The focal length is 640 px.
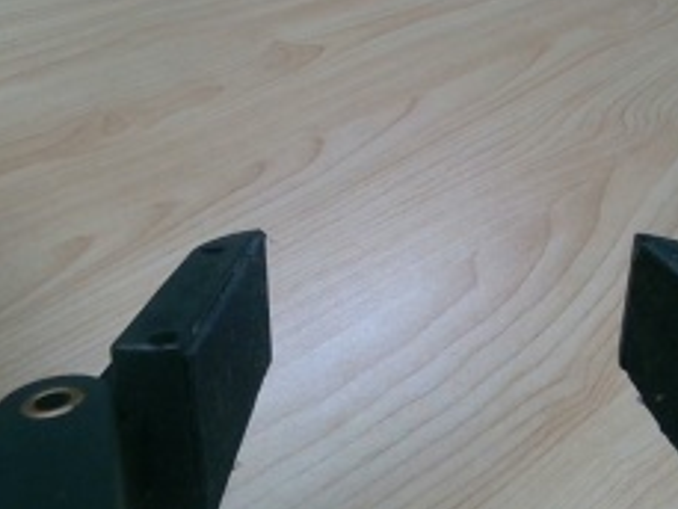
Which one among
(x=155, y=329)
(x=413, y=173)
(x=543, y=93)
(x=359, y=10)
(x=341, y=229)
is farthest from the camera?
(x=359, y=10)

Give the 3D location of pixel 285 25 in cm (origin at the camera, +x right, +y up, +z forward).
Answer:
(-3.1, 13.4, 37.5)

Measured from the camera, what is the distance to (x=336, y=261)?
27.7cm

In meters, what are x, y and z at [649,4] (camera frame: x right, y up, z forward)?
(0.224, 0.181, 0.444)

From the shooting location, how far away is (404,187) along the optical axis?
0.307 metres

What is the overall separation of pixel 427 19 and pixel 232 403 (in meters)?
0.359

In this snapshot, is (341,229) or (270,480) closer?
(270,480)

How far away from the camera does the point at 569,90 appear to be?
0.371 m

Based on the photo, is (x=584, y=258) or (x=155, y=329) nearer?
(x=155, y=329)

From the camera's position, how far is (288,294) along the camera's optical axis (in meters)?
0.265

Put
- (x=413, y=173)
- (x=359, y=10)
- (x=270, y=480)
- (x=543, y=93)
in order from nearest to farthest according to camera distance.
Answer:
1. (x=270, y=480)
2. (x=413, y=173)
3. (x=543, y=93)
4. (x=359, y=10)

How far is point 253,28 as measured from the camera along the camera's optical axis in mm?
369

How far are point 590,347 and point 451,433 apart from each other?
0.075m

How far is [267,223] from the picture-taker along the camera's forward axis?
0.285 metres

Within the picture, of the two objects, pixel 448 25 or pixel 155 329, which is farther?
pixel 448 25

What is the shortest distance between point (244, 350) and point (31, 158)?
24.3 cm

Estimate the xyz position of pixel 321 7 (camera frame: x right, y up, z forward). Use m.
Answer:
(-0.010, 0.150, 0.389)

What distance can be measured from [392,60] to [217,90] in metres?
0.102

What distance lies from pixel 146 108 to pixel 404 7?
17.8 centimetres

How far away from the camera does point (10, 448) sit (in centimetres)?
6.3

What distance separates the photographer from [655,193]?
1.069 ft

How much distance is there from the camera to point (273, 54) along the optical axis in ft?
1.168

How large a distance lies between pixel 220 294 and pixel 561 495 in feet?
0.622
